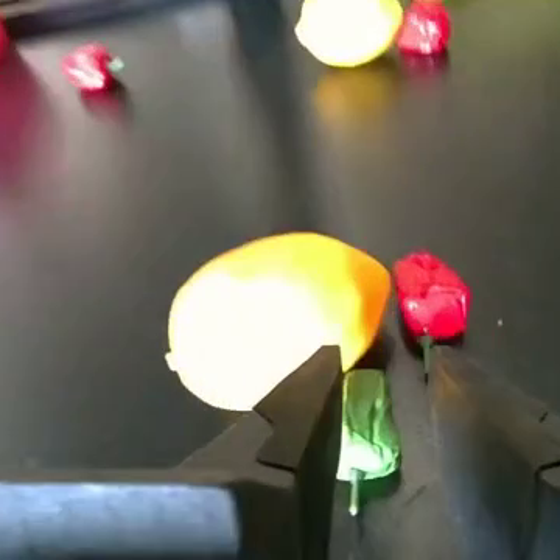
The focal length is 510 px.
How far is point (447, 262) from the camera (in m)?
0.23
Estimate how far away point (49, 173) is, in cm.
32.0
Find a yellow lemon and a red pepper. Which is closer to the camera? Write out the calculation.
Yellow lemon: at (285, 297), depth ≈ 15.8 cm
Red pepper: at (433, 293), depth ≈ 18.7 cm
Compare the depths: 15.8 < 18.7
Answer: yellow lemon
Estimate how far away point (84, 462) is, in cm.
18.8
